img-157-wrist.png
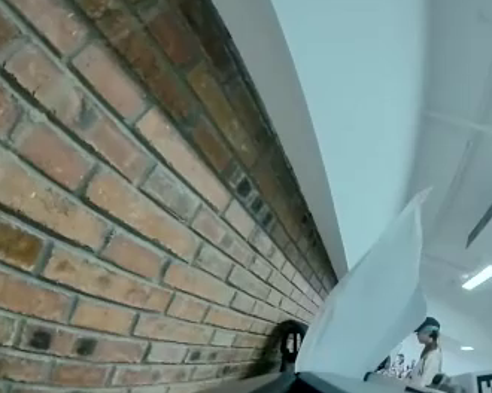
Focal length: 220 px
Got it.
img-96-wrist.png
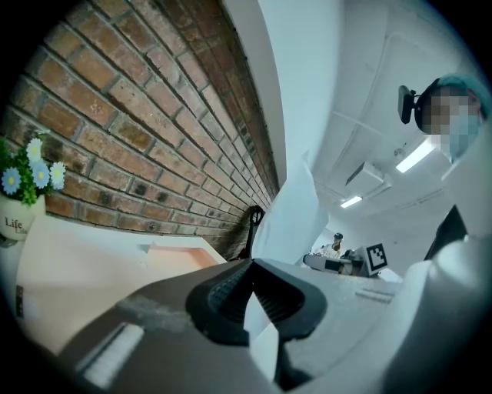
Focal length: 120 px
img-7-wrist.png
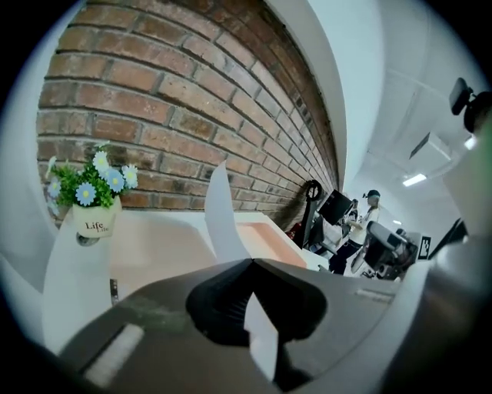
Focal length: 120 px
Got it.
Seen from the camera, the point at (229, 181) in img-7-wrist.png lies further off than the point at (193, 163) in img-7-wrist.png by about 0.125 m.
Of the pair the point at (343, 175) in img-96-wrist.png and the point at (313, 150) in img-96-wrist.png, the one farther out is the point at (343, 175) in img-96-wrist.png.
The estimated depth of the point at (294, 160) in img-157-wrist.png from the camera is 0.522 m.
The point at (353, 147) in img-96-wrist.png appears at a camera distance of 1.744 m.
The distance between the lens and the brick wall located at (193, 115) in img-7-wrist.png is 0.230 m.
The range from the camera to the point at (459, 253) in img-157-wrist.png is 2.399 m.
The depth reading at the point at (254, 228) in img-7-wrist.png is 0.484 m.
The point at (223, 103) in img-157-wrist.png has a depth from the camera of 0.431 m.
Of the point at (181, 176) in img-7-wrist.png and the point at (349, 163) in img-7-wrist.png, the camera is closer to the point at (181, 176) in img-7-wrist.png.
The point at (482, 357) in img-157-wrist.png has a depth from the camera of 2.502 m.
